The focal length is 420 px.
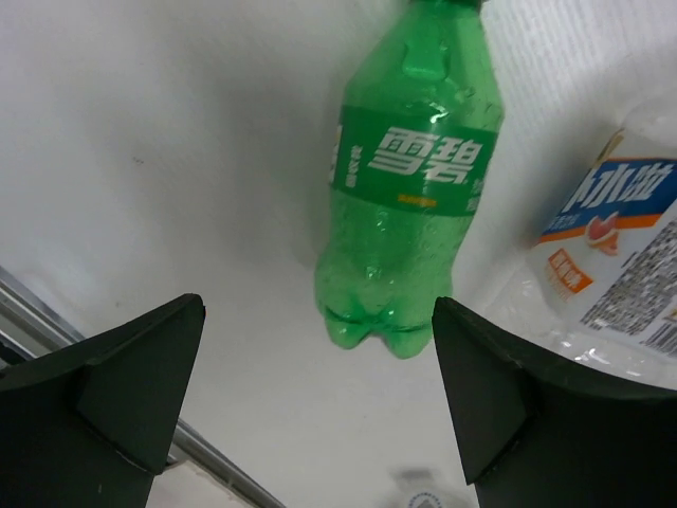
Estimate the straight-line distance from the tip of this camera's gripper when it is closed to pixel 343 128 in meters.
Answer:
0.07

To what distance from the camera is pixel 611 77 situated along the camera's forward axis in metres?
0.17

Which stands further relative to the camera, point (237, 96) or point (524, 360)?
point (237, 96)

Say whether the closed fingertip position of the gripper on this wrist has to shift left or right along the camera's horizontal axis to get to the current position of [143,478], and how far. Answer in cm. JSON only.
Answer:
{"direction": "left", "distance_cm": 4.3}

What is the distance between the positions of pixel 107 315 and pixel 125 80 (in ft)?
0.51

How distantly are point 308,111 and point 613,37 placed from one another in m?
0.13

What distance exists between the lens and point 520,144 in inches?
7.40

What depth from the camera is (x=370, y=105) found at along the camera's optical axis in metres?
0.14

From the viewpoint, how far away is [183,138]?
205 mm

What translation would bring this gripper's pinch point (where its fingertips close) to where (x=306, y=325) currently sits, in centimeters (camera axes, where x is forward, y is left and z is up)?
(11.0, 1.0, -2.5)

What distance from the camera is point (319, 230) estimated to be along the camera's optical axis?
0.22 meters

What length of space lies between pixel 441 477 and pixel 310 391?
136 mm

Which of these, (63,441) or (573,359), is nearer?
(63,441)

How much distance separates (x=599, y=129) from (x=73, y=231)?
27.9 cm

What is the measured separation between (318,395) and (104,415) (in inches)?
8.62

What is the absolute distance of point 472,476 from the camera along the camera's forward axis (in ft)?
0.36

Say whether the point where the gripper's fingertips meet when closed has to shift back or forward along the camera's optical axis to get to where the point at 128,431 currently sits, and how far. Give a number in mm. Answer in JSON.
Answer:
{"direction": "back", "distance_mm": 52}

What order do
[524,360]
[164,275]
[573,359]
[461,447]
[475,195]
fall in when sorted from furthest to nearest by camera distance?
[164,275], [573,359], [475,195], [461,447], [524,360]

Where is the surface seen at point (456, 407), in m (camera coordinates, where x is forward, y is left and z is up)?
(0.122, -0.037, -0.044)

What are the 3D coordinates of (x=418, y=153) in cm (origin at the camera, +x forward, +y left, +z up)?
(13.9, -2.9, 3.5)

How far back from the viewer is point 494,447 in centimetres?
9.4

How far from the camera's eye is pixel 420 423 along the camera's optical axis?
29.7cm

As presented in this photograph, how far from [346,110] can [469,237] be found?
0.10 metres

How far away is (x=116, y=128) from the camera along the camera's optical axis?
0.21 metres

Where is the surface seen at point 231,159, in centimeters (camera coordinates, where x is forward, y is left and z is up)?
(20.7, 5.0, 4.9)

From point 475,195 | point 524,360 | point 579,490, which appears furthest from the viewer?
point 475,195

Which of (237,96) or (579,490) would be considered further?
(237,96)
